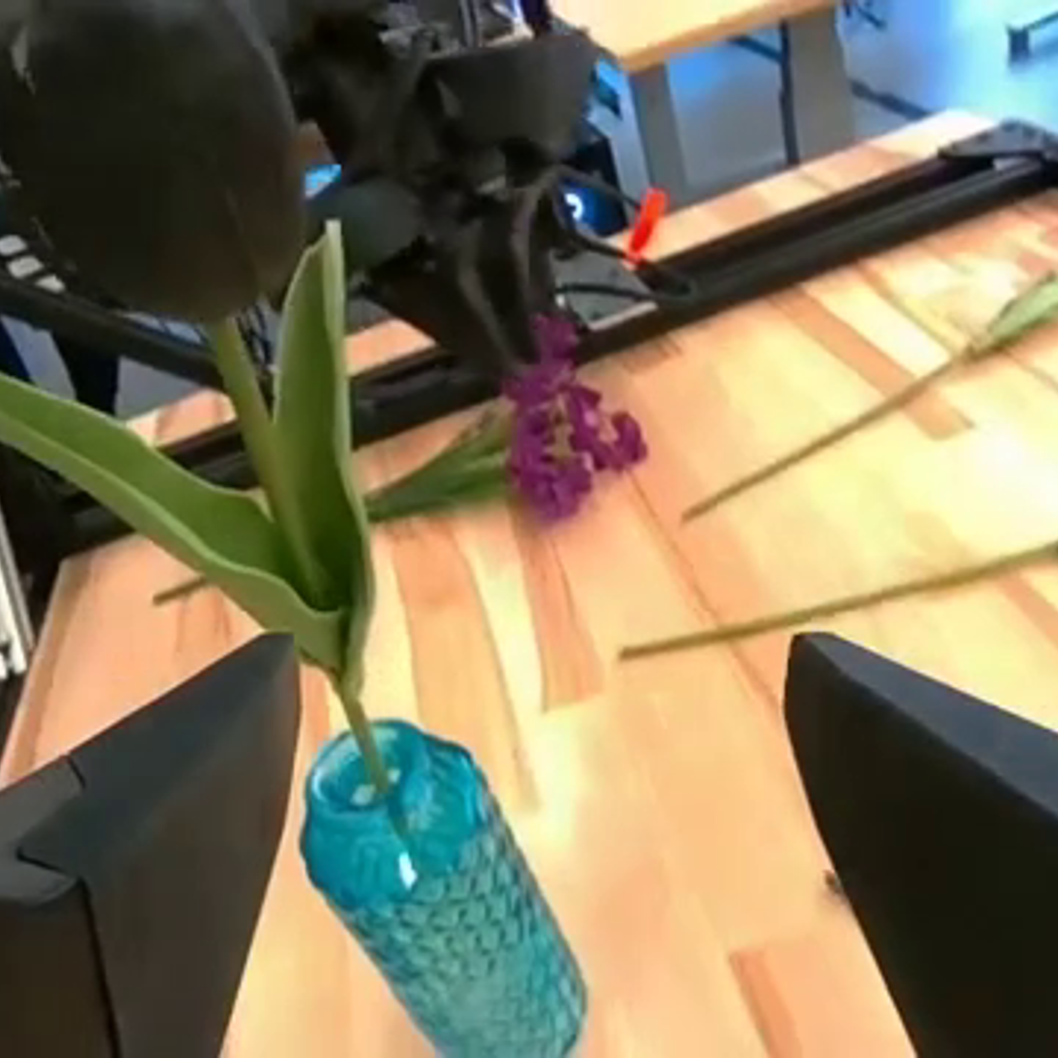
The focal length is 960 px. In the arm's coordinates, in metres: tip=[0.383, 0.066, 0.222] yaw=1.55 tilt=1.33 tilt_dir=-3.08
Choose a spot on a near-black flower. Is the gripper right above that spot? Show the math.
Near-black flower: pixel (130, 148)
Spot straight below the gripper: below the image
Error right in the image ≈ -0.024 m
Error up in the image ≈ 0.018 m
Image right, in the arm's axes = (cos(yaw), sin(yaw)) = (cos(1.55), sin(1.55)) = (0.021, 1.000)
Image up, in the arm's axes = (-sin(yaw), cos(yaw)) = (-1.000, 0.021)
Move = error right × image right + error up × image up = -0.024 × (0.021, 1.000) + 0.018 × (-1.000, 0.021) = (-0.019, -0.024) m
Target = tip + move = (0.383, 0.066) + (-0.019, -0.024) = (0.364, 0.042) m
Distance to move = √((-0.019)² + (-0.024)²) = 0.031 m
Lined up (within 0.02 m)? 0.031 ≥ 0.02, so no
